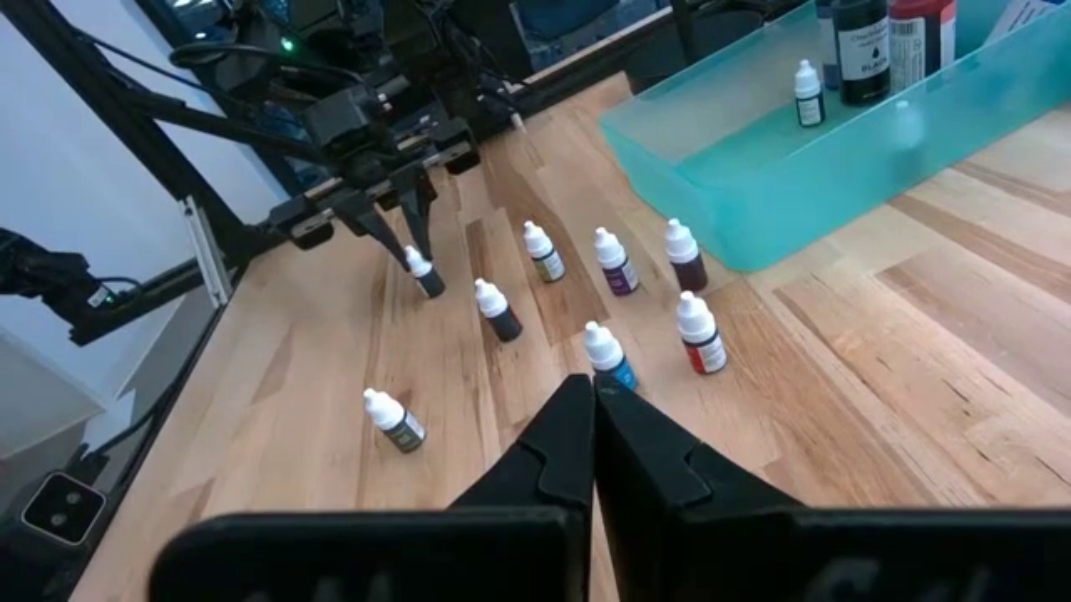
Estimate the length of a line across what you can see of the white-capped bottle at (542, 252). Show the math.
Actual size ≈ 5.0 cm
Edges: (527, 221), (557, 280)
Size in pixels = √((557 - 527)² + (280 - 221)²) = 66 px
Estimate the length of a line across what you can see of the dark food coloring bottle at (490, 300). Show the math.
Actual size ≈ 4.8 cm
Edges: (478, 279), (513, 338)
Size in pixels = √((513 - 478)² + (338 - 279)²) = 69 px
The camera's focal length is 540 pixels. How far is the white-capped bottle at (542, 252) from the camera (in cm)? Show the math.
Depth = focal length · actual size / size in pixels = 540 · 5.0 / 66 = 40.9 cm
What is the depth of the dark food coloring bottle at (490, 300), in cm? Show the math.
Depth = focal length · actual size / size in pixels = 540 · 4.8 / 69 = 37.6 cm
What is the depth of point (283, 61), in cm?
41.6
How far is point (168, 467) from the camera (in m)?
0.434
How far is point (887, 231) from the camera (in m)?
0.310
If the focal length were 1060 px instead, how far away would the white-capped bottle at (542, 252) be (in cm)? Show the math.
Depth = focal length · actual size / size in pixels = 1060 · 5.0 / 66 = 80.3 cm
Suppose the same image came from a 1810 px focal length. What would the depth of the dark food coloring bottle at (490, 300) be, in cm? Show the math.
Depth = focal length · actual size / size in pixels = 1810 · 4.8 / 69 = 125.9 cm
